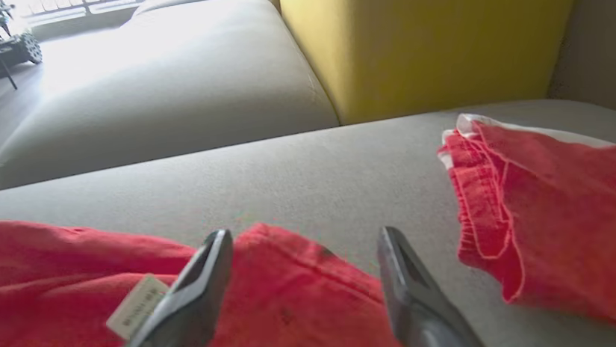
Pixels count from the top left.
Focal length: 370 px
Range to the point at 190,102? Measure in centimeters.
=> 57.1 centimeters
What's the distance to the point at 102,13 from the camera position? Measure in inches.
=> 112.6 inches
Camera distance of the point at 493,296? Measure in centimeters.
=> 20.9 centimeters
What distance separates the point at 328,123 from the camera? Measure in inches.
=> 22.5 inches
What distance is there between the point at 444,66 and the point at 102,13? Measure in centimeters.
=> 317.9 centimeters
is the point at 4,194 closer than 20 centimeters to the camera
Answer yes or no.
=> no
